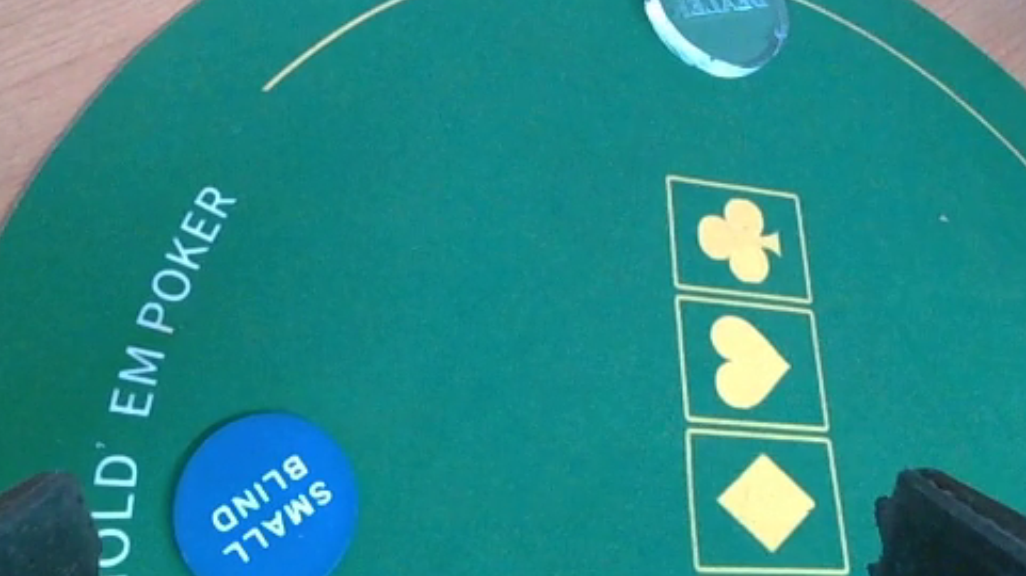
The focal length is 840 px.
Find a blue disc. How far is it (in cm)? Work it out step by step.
Pixel: (267, 500)
Edges: (201, 445), (329, 573)
Size in the image = sqrt((329 - 201)**2 + (573 - 445)**2) = 181 px
Physical size ~ 4.9 cm
Depth = focal length * physical size / size in the image = 840 * 4.9 / 181 = 22.7 cm
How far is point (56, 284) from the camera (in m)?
0.231
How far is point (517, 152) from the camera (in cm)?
28.9
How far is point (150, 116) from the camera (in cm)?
25.7
